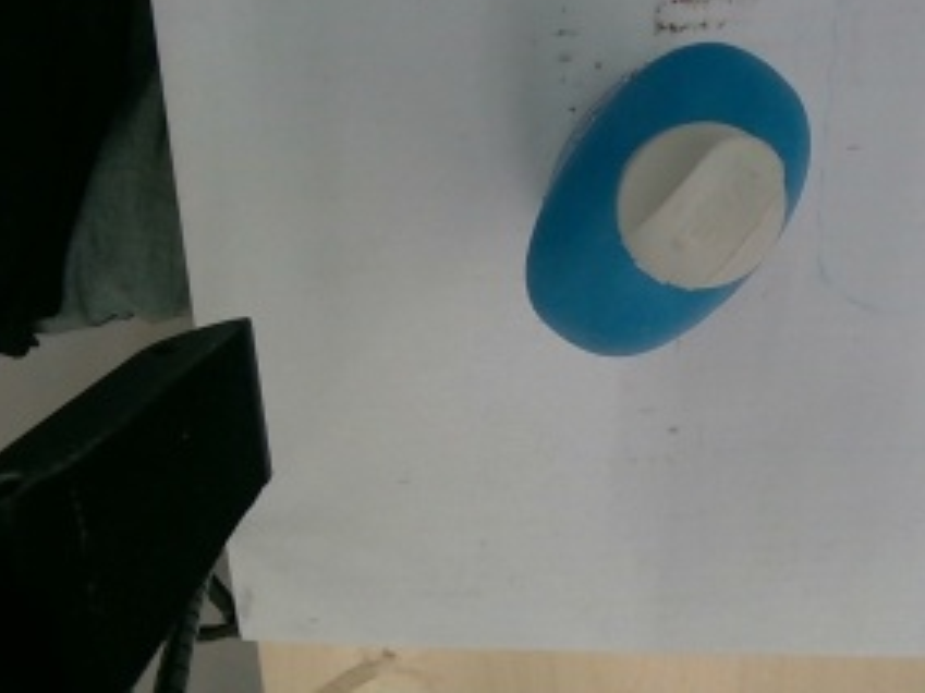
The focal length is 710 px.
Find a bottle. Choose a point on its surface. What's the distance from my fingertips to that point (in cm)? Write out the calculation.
Where the fingertips would meet: pixel (600, 341), depth ≈ 11.2 cm
Bottle: pixel (599, 279), depth ≈ 16.4 cm
Forward = object depth − fingertip depth = 16.4 − 11.2 = 5.2 cm
Right of the fingertips ≈ 0.4 cm
Down from the fingertips ≈ -1.1 cm
Distance = √(forward² + right² + down²) = √(5.2² + 0.4² + (-1.1)²) = 5.3 cm
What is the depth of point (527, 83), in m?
0.315
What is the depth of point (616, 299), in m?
0.166
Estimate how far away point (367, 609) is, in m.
0.386
